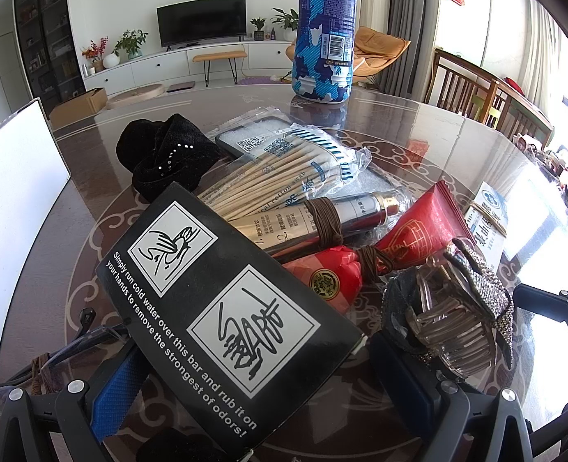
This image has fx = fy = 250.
Question: Distance, the spot at (292, 344) to the spot at (369, 188)?
A: 6.9 cm
B: 13.4 cm
Answer: B

Question: Relative to the camera, is the spot at (91, 317) nearer than the spot at (74, 107)?
A: Yes
B: No
Answer: A

Question: Tell me whether the spot at (369, 188) is closer to the camera than the spot at (171, 278).
A: Yes
B: No
Answer: B

Question: Let me know the depth of the spot at (279, 424).
A: 5.6 cm
B: 10.1 cm
C: 17.9 cm
Answer: A

